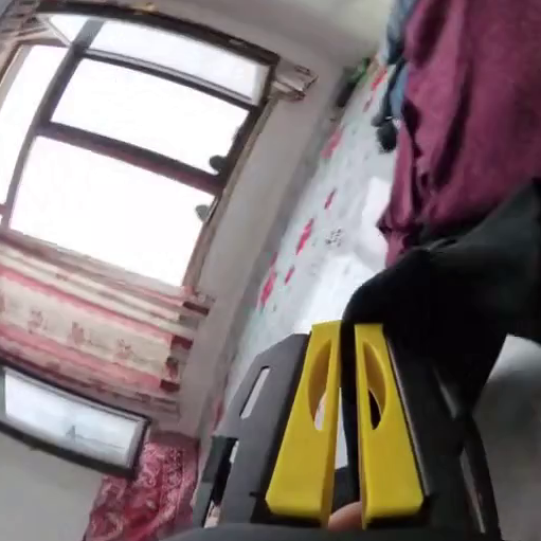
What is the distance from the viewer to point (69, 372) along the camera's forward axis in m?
1.78

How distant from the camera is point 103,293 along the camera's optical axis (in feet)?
5.78

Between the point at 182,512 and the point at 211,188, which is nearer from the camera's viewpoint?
the point at 182,512

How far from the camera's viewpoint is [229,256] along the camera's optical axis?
1.88 m

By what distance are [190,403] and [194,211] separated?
1.34m

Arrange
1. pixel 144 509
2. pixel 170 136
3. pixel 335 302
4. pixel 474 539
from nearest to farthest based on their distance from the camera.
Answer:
pixel 474 539
pixel 335 302
pixel 144 509
pixel 170 136

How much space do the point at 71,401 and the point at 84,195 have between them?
1584 mm

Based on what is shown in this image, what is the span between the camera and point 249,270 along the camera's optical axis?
190.8 cm

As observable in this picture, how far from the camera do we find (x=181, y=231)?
1975mm

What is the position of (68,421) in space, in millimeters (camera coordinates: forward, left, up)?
(1842, 1624, -1039)

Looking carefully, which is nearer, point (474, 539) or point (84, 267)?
point (474, 539)

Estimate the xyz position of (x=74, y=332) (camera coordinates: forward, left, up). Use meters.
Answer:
(1.772, 1.331, -0.346)

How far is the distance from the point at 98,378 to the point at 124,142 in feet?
5.13

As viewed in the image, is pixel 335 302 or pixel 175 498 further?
pixel 175 498

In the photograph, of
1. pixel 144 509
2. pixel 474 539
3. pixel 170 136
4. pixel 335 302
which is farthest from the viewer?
pixel 170 136

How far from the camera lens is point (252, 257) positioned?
1900mm

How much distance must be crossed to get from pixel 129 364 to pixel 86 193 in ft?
3.86

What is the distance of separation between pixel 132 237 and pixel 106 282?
34.5 cm

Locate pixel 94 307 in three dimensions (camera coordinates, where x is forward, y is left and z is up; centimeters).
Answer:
(177.0, 114.2, -18.7)

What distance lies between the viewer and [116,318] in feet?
5.92

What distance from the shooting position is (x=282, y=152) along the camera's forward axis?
5.925 ft

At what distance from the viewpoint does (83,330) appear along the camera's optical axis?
1.78m

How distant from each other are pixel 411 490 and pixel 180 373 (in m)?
2.07
